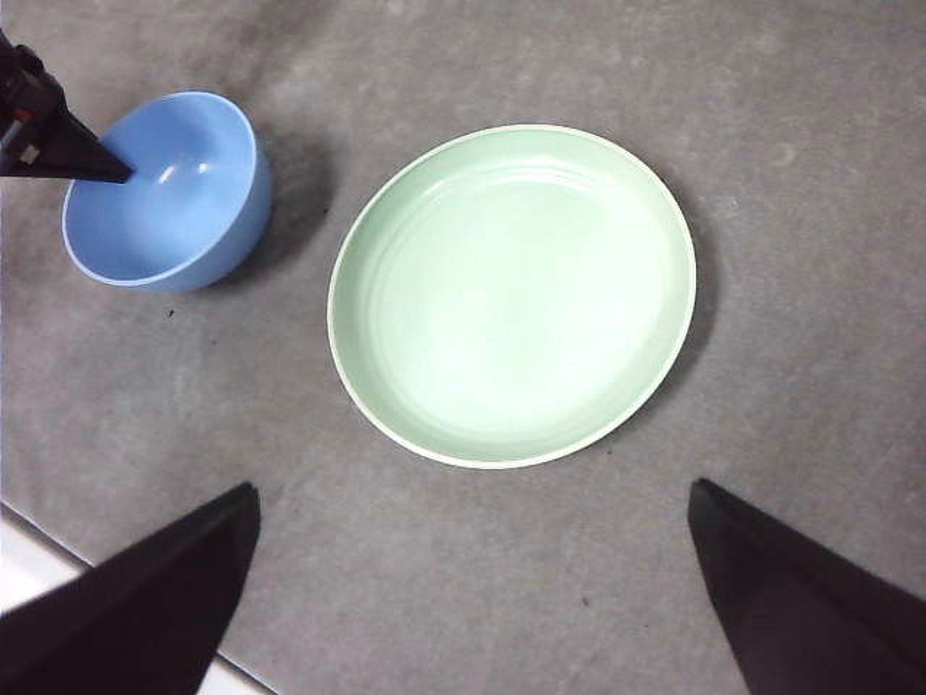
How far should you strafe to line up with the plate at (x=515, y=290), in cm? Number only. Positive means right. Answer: 2.3
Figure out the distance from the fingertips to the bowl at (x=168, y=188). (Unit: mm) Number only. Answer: 415
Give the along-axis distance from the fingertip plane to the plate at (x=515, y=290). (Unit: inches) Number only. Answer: 9.9
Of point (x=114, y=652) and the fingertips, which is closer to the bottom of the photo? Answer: point (x=114, y=652)
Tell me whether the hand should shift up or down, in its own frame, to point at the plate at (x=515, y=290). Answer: down
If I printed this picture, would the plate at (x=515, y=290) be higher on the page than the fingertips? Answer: yes
